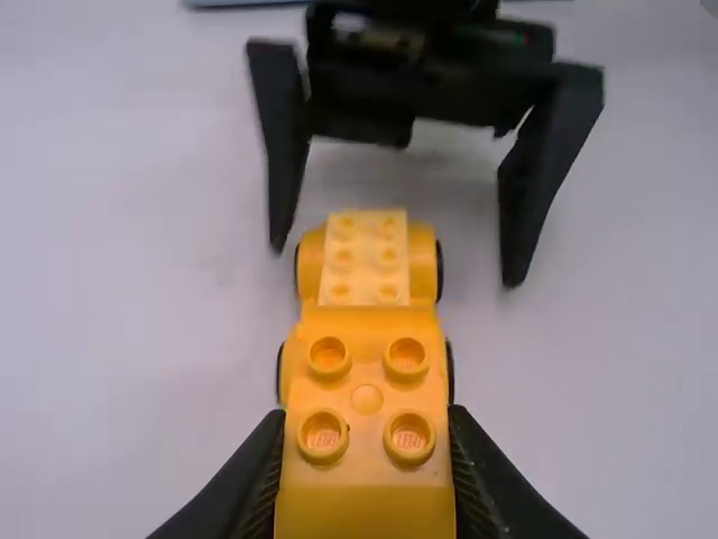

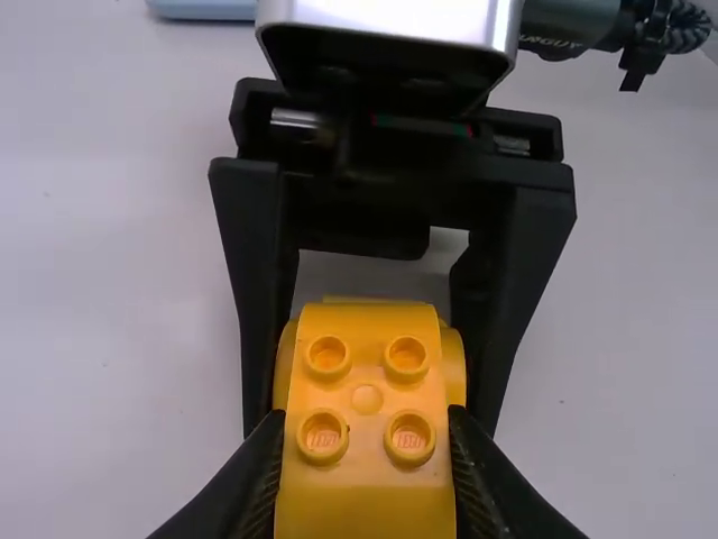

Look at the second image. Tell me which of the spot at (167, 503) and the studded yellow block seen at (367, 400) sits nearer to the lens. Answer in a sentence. The studded yellow block seen at (367, 400) is closer to the camera.
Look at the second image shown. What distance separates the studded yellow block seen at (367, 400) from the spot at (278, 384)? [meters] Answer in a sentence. The distance is about 0.023 metres.
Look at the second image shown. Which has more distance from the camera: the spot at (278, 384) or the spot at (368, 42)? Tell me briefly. Farther: the spot at (278, 384)
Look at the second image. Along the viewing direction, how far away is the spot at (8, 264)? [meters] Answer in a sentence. The camera is 0.185 metres from the spot at (8, 264).
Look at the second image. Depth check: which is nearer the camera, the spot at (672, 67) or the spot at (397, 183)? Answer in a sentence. The spot at (397, 183) is nearer.
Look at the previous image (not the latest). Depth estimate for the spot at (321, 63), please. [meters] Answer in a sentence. It's 0.182 metres away.
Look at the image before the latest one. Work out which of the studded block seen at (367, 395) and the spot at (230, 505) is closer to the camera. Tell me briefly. The spot at (230, 505), I think.
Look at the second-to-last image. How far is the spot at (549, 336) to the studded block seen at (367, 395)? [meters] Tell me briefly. About 0.123 metres.
